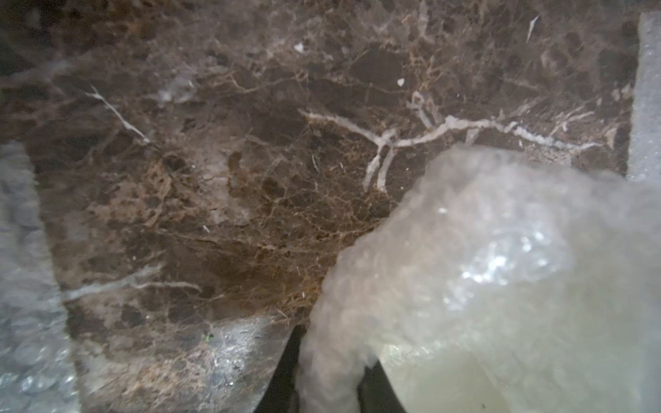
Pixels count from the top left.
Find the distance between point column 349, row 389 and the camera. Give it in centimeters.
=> 6.6 centimetres
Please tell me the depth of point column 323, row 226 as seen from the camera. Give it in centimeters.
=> 11.9 centimetres
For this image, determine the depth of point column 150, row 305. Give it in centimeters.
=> 10.0 centimetres
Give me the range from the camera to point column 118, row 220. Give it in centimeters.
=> 9.4 centimetres
